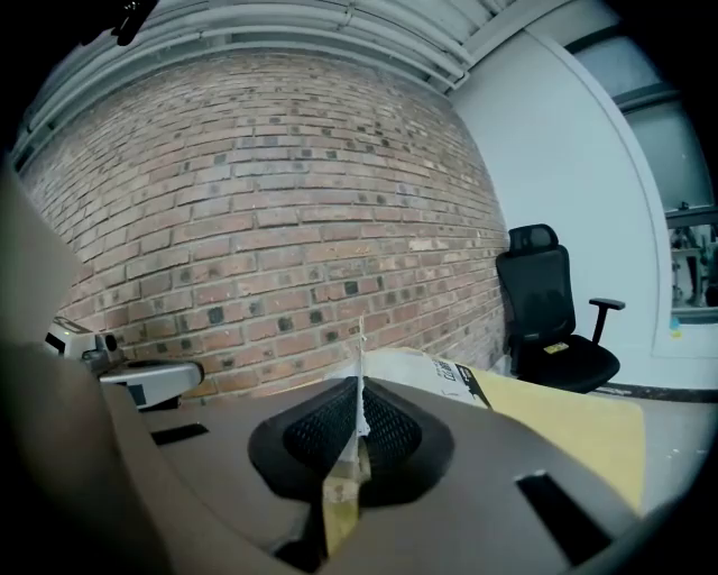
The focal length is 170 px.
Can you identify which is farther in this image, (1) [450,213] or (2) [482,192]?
(2) [482,192]

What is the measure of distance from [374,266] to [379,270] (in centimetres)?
2.2

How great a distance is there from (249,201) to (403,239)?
50.8 cm

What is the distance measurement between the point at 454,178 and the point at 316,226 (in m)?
0.846

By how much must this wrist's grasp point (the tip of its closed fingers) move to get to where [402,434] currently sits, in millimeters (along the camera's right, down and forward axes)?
(26, 10, -44)

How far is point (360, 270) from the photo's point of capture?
0.517 metres

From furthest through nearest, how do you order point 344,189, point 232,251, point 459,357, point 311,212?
point 459,357 > point 344,189 > point 311,212 > point 232,251

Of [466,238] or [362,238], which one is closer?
[362,238]

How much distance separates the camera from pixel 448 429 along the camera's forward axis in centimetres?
4.9

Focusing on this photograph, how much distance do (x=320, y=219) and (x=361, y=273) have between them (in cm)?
20.5

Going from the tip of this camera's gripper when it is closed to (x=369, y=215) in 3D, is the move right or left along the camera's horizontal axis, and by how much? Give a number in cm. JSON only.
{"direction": "right", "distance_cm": 4.0}

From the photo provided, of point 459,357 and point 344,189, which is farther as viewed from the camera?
point 459,357

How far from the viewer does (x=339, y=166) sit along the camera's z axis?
0.499m

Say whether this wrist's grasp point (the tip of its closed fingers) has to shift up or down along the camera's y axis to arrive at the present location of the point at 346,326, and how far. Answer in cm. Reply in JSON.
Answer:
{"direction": "down", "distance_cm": 4.4}

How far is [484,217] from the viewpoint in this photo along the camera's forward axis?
0.864 m

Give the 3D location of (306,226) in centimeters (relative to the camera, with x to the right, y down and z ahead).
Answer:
(-15.2, -19.2, 45.4)

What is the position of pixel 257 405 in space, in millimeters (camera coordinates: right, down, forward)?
(-46, 50, 61)

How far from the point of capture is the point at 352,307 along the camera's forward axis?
503 millimetres

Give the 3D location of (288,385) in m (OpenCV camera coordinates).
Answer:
(-0.198, 0.258, 0.419)

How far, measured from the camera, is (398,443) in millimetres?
63

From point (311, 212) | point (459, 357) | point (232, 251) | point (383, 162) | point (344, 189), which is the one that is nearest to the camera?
point (232, 251)

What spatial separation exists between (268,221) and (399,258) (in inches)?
16.98

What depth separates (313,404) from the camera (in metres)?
0.071

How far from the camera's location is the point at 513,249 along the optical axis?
0.823m

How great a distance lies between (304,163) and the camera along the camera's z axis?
0.451 m

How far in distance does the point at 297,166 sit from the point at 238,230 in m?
0.272

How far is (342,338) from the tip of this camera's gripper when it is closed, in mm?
391
